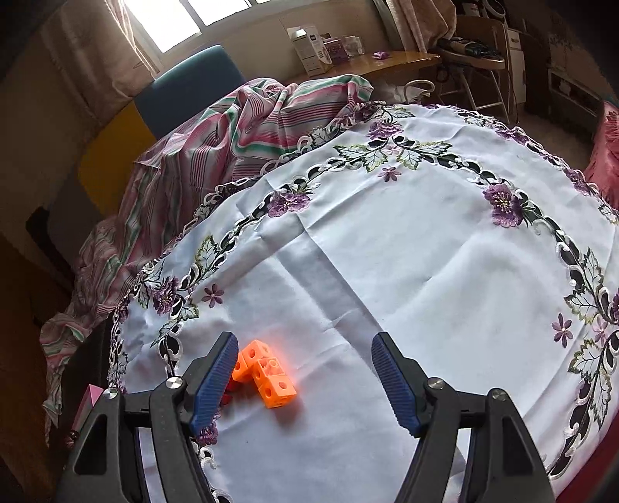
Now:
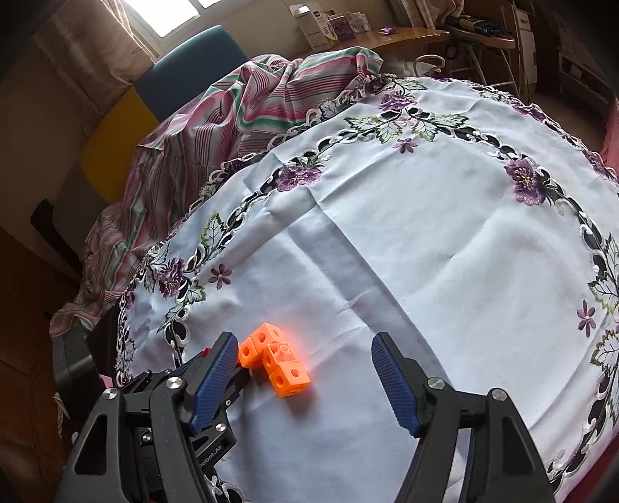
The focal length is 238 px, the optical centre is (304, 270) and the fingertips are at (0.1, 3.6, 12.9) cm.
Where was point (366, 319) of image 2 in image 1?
[348, 336]
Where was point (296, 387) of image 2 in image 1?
[284, 398]
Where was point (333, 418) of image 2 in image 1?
[318, 427]
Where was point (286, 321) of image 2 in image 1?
[274, 338]
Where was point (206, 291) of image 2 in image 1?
[199, 309]
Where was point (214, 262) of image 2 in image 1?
[207, 282]
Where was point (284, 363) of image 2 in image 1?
[272, 377]
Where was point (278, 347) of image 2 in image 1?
[267, 362]
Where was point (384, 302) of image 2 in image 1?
[365, 322]
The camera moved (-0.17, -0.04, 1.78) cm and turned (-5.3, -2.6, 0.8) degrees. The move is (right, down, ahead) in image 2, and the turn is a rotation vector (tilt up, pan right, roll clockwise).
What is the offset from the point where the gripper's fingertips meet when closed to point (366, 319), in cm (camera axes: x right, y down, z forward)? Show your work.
In image 1: (348, 336)
Lens distortion: small
Corrected for the turn = (348, 336) rotated by (5.3, 2.6, -0.8) degrees = (359, 313)
Shift in x = 359 - 366 = -7 px, too small to triangulate
Depth by eye ≈ 17.6 cm
Right of the camera ≈ 4.8 cm
Down from the camera ≈ 3.7 cm
From the fingertips = (right, down, depth) - fingertips = (4.8, 3.7, 17.6) - (0.1, 3.6, 12.9) = (4.7, 0.1, 4.7) cm
If I closed now, would that point be between the fingertips? no
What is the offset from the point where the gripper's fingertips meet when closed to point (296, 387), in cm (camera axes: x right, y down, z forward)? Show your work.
In image 1: (284, 398)
Lens distortion: too large to triangulate
Depth by eye ≈ 16.2 cm
Right of the camera ≈ -0.5 cm
Down from the camera ≈ 8.7 cm
From the fingertips = (right, down, depth) - fingertips = (-0.5, 8.7, 16.2) - (0.1, 3.6, 12.9) = (-0.6, 5.1, 3.3) cm
If I closed now, would that point be between the fingertips? no
